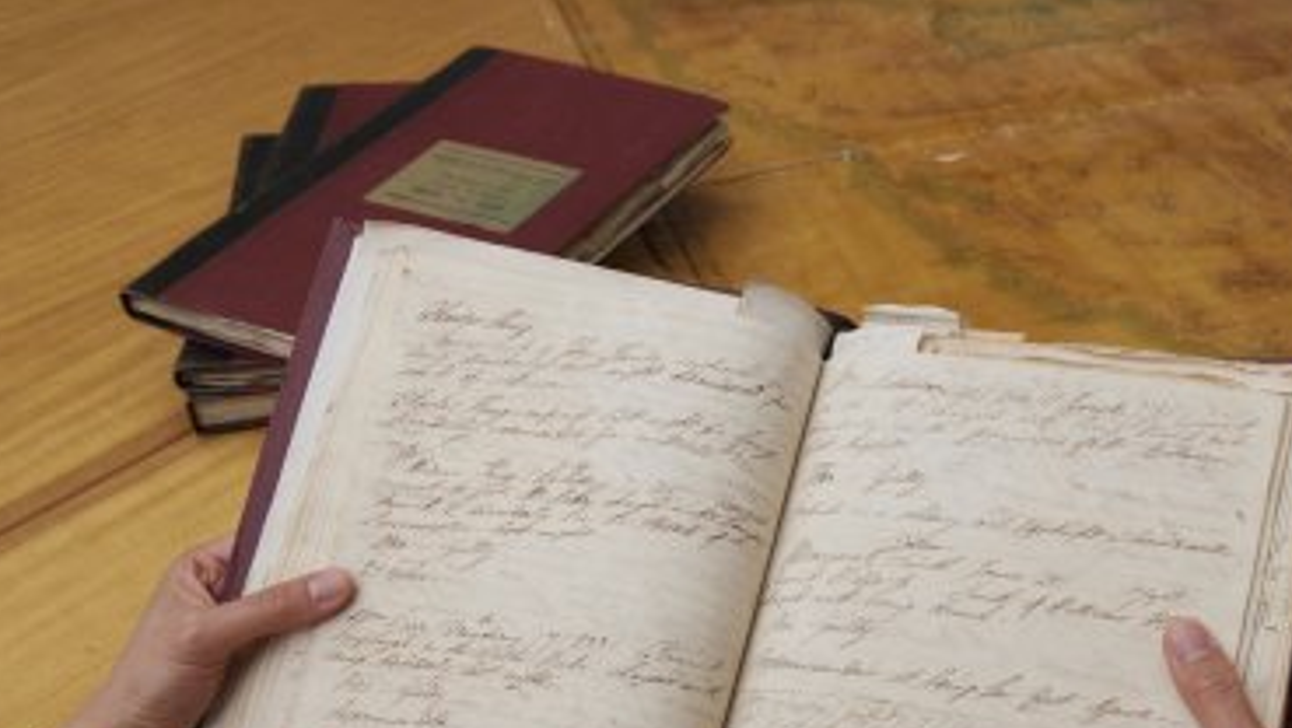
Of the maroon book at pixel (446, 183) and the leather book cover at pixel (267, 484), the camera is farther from the maroon book.
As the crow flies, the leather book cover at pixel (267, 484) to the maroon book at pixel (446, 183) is 32.0cm.
